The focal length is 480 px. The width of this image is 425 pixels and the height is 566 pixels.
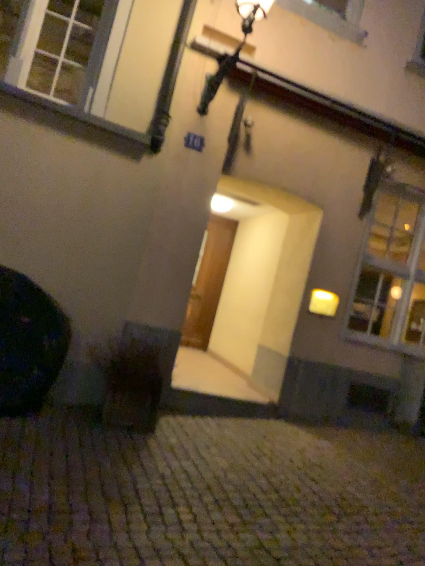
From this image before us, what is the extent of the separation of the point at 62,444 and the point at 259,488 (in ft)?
5.12

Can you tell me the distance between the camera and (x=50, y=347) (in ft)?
14.3

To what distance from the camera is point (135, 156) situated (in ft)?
16.2

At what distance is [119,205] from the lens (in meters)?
4.93

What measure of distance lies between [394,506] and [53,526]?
256 cm

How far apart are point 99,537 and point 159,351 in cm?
214

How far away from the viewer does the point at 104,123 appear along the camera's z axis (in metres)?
4.84

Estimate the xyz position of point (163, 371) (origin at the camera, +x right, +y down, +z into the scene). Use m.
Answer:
(-0.46, 0.91, 4.58)

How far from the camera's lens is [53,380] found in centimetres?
447

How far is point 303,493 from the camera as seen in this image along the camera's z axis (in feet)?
11.7

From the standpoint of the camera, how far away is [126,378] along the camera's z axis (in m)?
4.52

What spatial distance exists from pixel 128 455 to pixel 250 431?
142 centimetres

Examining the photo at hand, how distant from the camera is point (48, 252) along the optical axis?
186 inches

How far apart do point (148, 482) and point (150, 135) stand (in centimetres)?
332

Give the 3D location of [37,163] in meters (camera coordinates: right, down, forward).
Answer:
(-1.70, -1.11, 4.65)

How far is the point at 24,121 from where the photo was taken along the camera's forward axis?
4.58 metres

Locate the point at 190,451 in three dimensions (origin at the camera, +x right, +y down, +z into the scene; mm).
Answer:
(-180, 1462, 3990)
